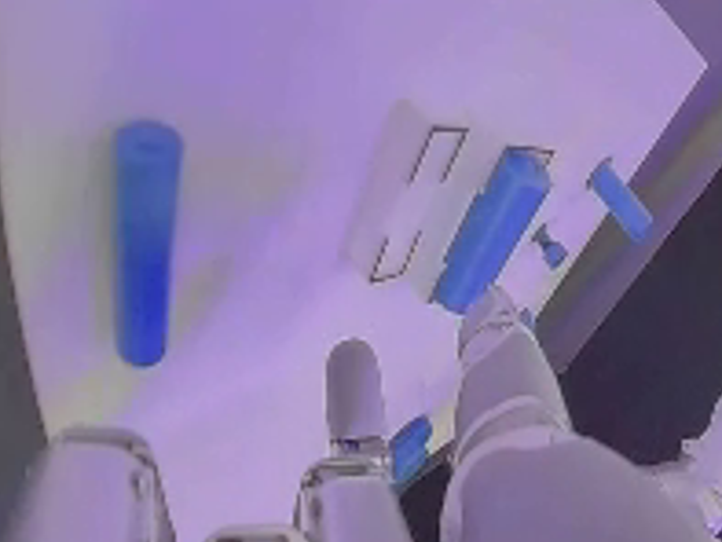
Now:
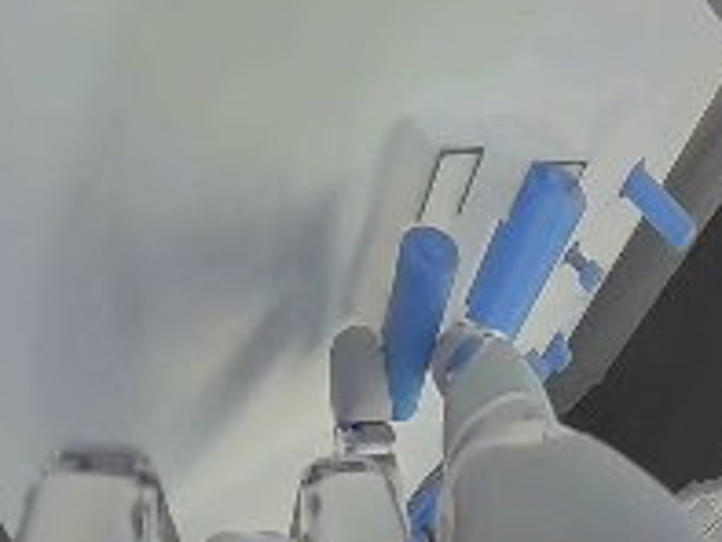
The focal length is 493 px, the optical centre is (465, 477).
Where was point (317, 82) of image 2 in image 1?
[340, 62]
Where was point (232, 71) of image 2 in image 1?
[279, 45]
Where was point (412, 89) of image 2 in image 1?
[412, 76]
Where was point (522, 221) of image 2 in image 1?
[494, 196]
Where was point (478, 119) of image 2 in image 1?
[463, 105]
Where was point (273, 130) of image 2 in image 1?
[302, 96]
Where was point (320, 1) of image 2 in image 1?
[351, 0]
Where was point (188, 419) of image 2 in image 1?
[201, 333]
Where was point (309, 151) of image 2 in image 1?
[328, 117]
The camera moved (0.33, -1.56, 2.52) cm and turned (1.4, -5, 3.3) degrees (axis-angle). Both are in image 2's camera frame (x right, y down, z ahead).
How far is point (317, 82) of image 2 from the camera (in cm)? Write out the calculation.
In image 1: (340, 62)
Lens distortion: too large to triangulate
Depth ≈ 8.5 cm
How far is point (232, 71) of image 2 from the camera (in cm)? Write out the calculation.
In image 1: (279, 45)
Lens distortion: too large to triangulate
Depth ≈ 7.0 cm
